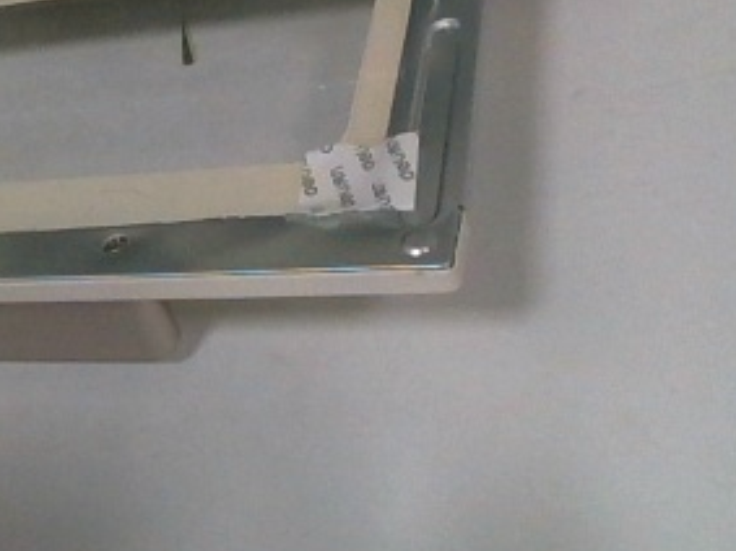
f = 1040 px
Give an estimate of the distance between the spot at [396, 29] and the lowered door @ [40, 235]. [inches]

around 4.3 inches

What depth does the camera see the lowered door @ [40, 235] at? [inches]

around 10.1 inches

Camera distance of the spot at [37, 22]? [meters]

around 0.392 meters

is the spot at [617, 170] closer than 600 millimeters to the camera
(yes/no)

yes

